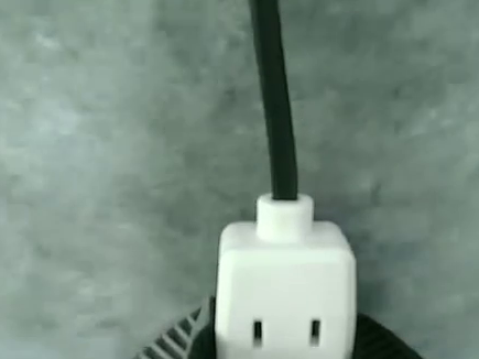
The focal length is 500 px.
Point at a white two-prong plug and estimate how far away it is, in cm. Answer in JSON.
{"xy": [286, 279], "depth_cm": 9.3}
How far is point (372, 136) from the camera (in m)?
0.10
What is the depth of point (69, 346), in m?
0.12
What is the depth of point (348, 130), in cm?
10.0
